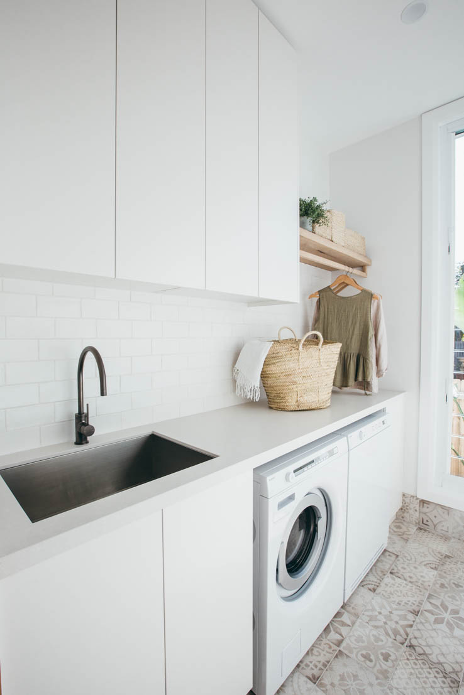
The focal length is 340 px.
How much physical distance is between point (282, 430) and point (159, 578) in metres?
0.74

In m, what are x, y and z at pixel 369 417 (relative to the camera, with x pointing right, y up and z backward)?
(0.78, -0.40, -1.95)

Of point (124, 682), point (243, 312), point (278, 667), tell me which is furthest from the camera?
point (243, 312)

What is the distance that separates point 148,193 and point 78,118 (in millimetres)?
266

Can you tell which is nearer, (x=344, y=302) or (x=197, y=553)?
(x=197, y=553)

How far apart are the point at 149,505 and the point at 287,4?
6.77ft

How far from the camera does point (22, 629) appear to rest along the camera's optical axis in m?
0.65

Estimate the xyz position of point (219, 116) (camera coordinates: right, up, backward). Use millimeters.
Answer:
(-52, 925, -1369)

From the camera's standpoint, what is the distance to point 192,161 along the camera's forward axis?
126 cm

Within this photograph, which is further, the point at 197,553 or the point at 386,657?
the point at 386,657

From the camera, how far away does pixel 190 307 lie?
171cm

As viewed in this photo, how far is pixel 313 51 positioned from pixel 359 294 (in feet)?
4.46

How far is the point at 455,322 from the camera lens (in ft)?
7.28

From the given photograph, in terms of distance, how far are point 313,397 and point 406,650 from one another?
1.11 meters

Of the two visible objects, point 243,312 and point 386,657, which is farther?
point 243,312

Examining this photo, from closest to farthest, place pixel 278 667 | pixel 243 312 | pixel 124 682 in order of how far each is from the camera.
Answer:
pixel 124 682
pixel 278 667
pixel 243 312

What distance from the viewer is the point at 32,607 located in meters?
0.67

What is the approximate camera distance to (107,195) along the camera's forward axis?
103 cm

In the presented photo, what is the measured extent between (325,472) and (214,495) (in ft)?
1.95

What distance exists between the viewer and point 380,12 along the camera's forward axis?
60.7 inches

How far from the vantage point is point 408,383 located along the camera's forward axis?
2.38 metres

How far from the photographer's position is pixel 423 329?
2293 mm

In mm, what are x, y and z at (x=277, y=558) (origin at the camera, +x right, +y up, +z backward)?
(160, -741, -1201)
